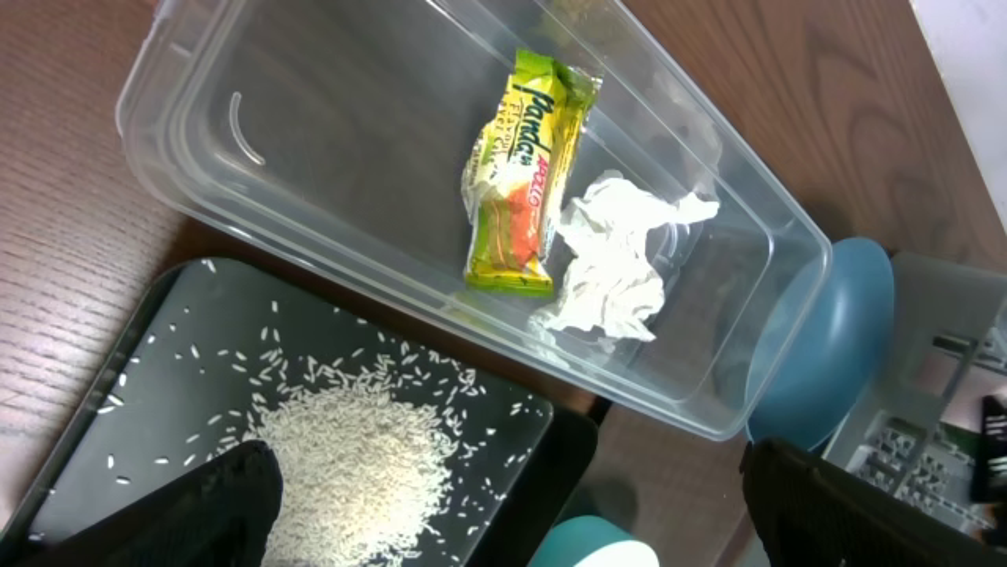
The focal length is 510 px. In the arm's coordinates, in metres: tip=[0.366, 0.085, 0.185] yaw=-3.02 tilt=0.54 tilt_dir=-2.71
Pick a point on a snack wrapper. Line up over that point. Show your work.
Snack wrapper: pixel (520, 164)
Going straight down, the gripper lands at: (319, 254)
Error right in the image ≈ 0.091 m
Error up in the image ≈ 0.043 m
Image right, in the arm's axes = (cos(yaw), sin(yaw)) = (cos(-3.02), sin(-3.02)) = (-0.993, -0.121)
Image up, in the arm's axes = (-sin(yaw), cos(yaw)) = (0.121, -0.993)
Move = error right * image right + error up * image up = 0.091 * (-0.993, -0.121) + 0.043 * (0.121, -0.993) = (-0.085, -0.054) m
New position = tip + move = (0.366, 0.085) + (-0.085, -0.054) = (0.281, 0.031) m
Length of the move = sqrt((-0.085)^2 + (-0.054)^2) = 0.101 m
Lined up already (within 0.02 m)? 0.101 >= 0.02, so no
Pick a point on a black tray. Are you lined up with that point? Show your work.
Black tray: pixel (205, 309)
Going straight down, the gripper lands at: (319, 254)
Error right in the image ≈ -0.052 m
Error up in the image ≈ -0.022 m
Image right, in the arm's axes = (cos(yaw), sin(yaw)) = (cos(-3.02), sin(-3.02)) = (-0.993, -0.121)
Image up, in the arm's axes = (-sin(yaw), cos(yaw)) = (0.121, -0.993)
Move = error right * image right + error up * image up = -0.052 * (-0.993, -0.121) + (-0.022) * (0.121, -0.993) = (0.049, 0.028) m
New position = tip + move = (0.366, 0.085) + (0.049, 0.028) = (0.415, 0.113) m
Length of the move = sqrt(0.049^2 + 0.028^2) = 0.056 m
Lined up (within 0.02 m)? 0.056 >= 0.02, so no
